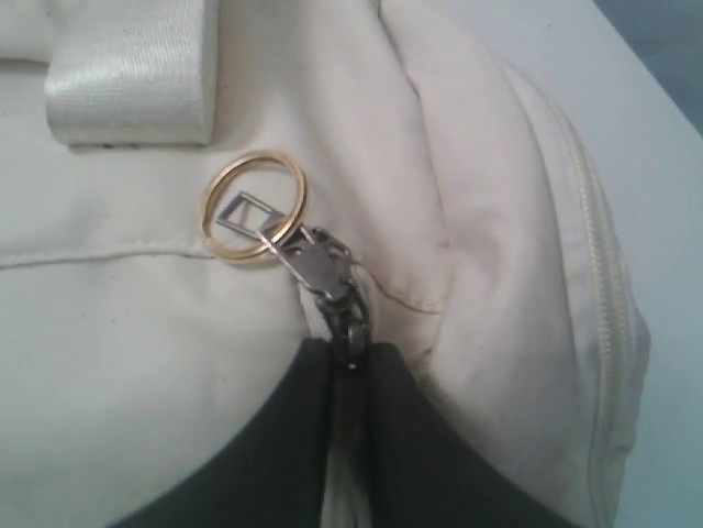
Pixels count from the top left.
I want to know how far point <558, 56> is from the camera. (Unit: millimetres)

I'd estimate 335 millimetres.

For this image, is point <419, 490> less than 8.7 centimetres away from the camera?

yep

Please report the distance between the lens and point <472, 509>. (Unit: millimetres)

Approximately 63 millimetres.

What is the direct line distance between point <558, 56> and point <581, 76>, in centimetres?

Somewhere around 2.1 centimetres.

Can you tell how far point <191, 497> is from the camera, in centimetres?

6.4 centimetres or so.

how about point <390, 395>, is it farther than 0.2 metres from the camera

nope

